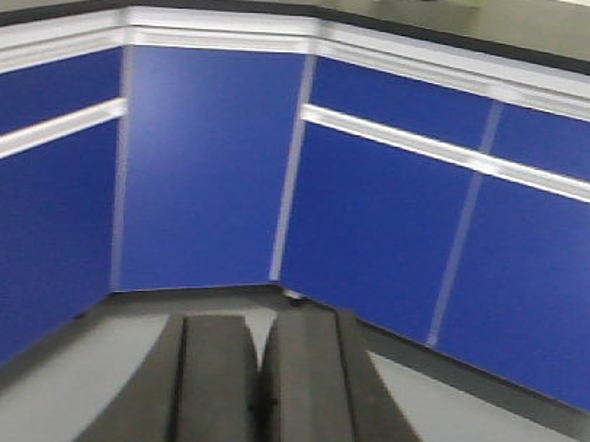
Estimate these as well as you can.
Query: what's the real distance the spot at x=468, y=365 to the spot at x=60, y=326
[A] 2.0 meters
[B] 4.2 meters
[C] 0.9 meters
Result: C
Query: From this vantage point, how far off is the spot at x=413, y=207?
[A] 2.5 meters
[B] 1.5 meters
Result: B
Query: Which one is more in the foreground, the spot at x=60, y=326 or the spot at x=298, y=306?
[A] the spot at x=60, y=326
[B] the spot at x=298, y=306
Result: A
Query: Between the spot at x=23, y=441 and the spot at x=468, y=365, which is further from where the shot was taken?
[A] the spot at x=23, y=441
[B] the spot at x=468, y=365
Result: B
